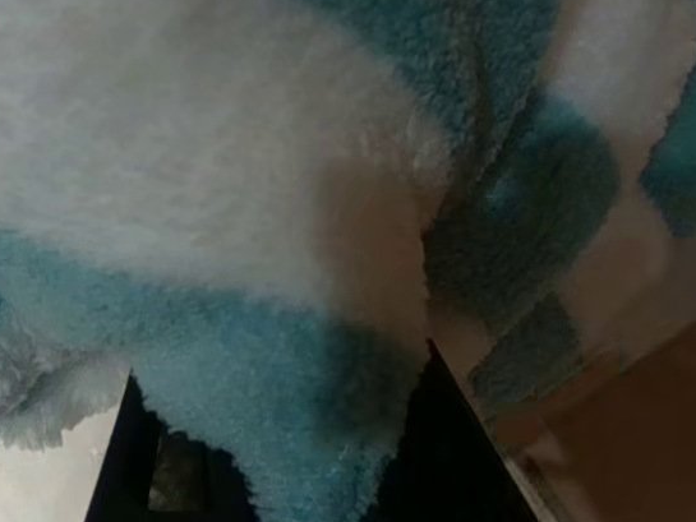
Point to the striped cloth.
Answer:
(160, 125)

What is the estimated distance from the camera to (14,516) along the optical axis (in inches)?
8.04

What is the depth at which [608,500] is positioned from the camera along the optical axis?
0.218 metres

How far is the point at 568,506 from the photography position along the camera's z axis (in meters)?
0.217

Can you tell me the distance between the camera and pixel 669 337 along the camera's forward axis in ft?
0.736
